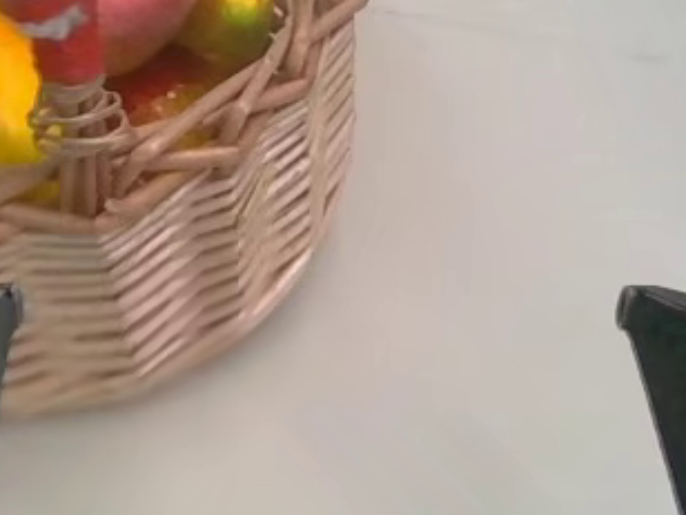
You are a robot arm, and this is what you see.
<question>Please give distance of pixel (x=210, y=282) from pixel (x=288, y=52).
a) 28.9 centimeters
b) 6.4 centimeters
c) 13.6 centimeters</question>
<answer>b</answer>
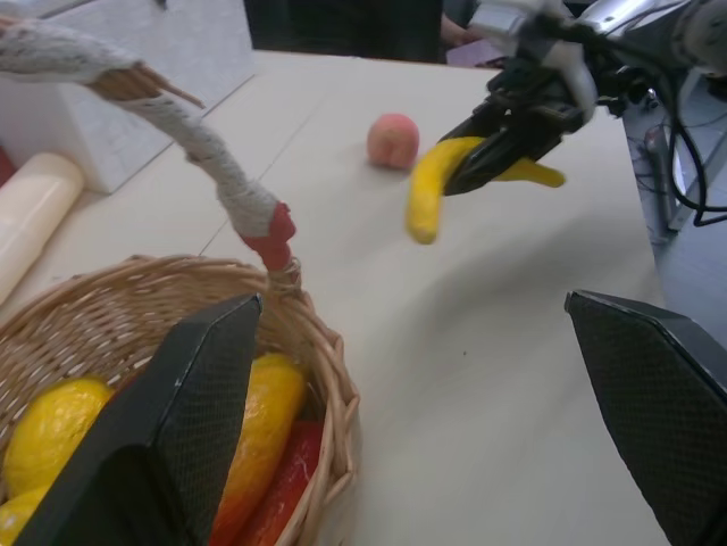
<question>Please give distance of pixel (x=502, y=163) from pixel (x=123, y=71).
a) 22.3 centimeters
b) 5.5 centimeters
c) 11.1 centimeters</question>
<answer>a</answer>
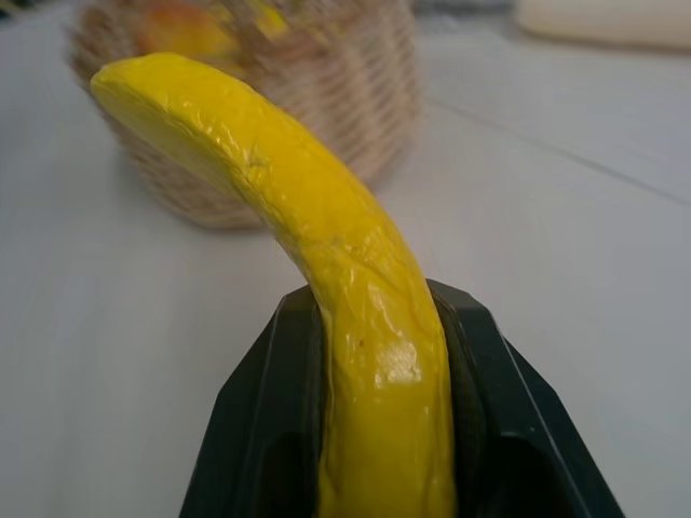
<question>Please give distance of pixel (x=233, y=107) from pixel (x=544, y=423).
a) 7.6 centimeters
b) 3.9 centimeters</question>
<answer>a</answer>
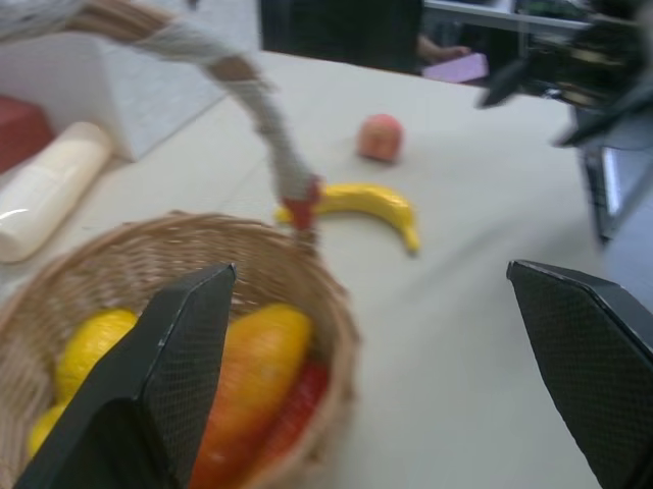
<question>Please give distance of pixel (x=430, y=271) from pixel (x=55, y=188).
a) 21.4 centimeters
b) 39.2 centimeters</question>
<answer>b</answer>
